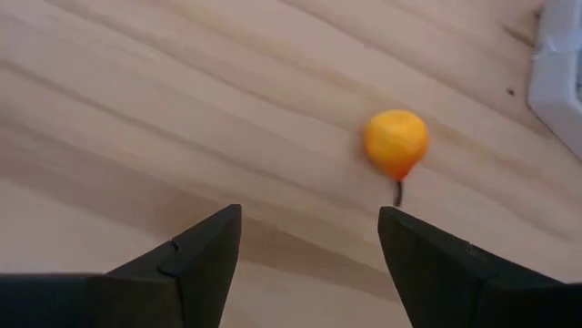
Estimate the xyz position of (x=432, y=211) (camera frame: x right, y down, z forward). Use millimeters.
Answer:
(83, 26, 169)

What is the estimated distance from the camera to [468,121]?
0.175 m

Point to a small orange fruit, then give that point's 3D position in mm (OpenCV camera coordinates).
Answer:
[395, 144], at (53, -11, 146)

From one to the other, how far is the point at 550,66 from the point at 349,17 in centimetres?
12.1

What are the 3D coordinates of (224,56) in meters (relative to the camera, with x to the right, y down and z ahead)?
(-0.035, -0.060, 0.160)

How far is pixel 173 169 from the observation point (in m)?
0.153

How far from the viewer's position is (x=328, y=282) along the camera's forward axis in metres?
0.159

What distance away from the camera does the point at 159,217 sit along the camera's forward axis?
5.95 inches

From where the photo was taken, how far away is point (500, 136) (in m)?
0.177

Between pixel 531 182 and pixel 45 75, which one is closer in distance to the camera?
pixel 45 75

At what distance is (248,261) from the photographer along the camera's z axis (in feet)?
0.509

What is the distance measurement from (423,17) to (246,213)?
156 millimetres

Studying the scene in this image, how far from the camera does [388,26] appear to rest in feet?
0.568

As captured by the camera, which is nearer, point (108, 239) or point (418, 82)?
point (108, 239)

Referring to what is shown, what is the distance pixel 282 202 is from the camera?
0.522 ft

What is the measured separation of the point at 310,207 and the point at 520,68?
0.519 feet

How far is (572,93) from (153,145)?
227 mm
